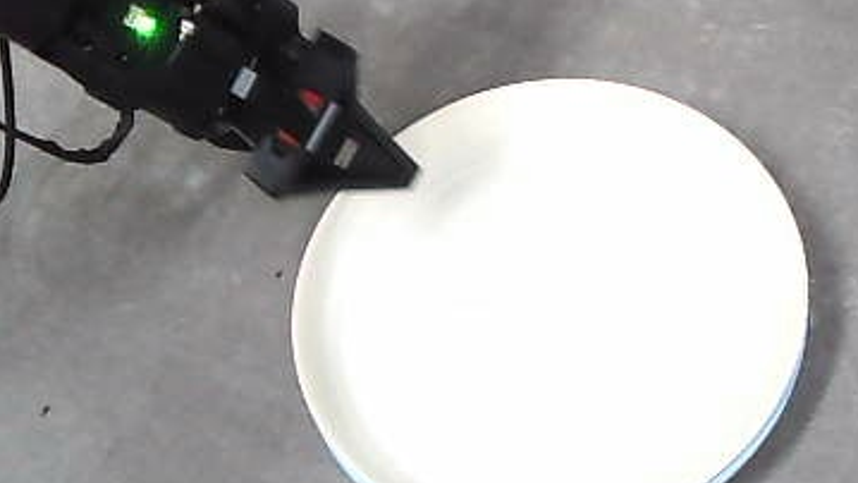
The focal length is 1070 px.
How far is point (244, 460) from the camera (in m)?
0.455
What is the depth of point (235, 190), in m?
0.524
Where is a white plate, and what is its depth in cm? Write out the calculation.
Position in the image: (548, 340)
Endpoints: (292, 316), (806, 316)
Apparent size = 806 - 292 = 514 px
Actual size: about 20.6 cm
Depth = focal length * actual size / apparent size = 1070 * 20.6 / 514 = 42.9 cm
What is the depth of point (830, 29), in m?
0.495
